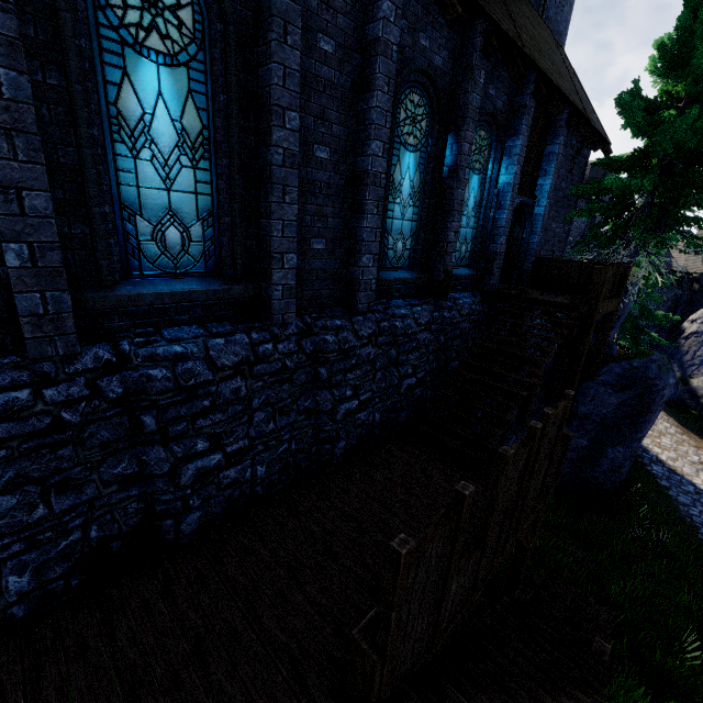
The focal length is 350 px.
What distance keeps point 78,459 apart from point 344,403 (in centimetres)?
423

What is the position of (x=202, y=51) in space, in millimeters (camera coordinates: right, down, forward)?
(-1884, -3803, 4449)

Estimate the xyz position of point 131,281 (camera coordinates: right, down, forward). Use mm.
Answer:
(-2873, -910, 4586)

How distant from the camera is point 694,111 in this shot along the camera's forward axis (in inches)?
407

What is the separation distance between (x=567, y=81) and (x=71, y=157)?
49.7 feet

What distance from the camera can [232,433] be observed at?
215 inches

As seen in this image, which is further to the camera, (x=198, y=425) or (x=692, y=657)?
(x=692, y=657)

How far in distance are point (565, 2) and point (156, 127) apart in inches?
847

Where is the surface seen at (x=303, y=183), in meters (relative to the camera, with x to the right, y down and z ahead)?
(-0.80, -2.81, 5.91)

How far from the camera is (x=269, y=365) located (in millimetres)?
5727

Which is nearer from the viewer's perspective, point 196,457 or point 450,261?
point 196,457

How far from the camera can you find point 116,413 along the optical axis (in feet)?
14.4

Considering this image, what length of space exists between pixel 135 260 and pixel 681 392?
3163 cm

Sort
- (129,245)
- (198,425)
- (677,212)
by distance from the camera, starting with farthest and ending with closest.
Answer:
(677,212) > (198,425) > (129,245)

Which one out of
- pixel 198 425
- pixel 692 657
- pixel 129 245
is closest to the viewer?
pixel 129 245

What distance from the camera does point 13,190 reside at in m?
3.30

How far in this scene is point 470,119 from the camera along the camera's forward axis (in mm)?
7918

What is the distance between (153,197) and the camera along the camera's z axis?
4.52 meters

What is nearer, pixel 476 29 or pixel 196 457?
pixel 196 457

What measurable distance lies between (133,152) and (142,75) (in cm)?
85

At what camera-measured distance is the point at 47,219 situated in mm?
3516

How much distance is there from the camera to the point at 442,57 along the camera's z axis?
736 centimetres

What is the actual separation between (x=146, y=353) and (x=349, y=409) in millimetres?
3862
